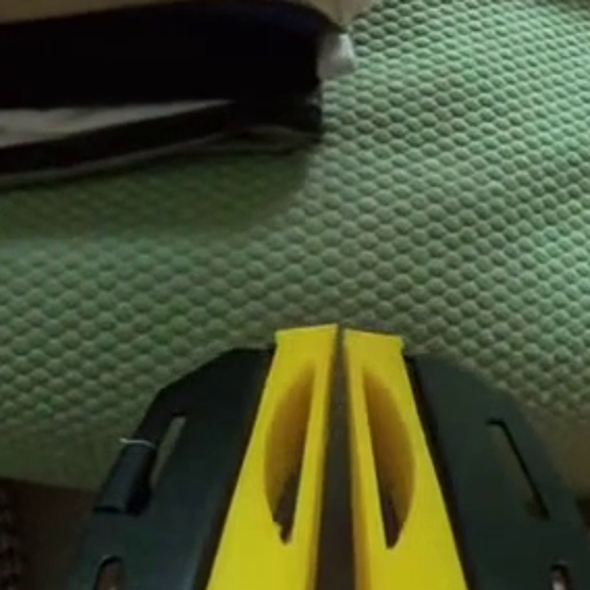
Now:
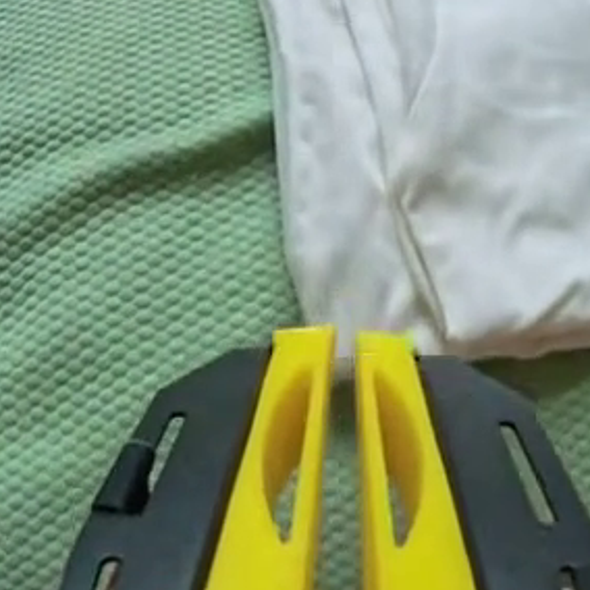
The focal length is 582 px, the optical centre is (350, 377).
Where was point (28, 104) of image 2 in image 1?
out of view
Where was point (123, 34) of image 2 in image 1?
out of view
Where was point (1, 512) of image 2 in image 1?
[382, 216]
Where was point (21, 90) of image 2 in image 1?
out of view
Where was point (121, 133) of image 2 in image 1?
out of view
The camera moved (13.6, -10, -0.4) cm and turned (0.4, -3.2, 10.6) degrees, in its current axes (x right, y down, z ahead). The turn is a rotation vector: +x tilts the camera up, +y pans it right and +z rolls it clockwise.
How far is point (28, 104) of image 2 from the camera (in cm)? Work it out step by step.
In image 1: out of view, so can't triangulate
Estimated depth ≈ 21.0 cm
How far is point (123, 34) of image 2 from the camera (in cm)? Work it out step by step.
In image 1: out of view, so can't triangulate
Estimated depth ≈ 22.0 cm
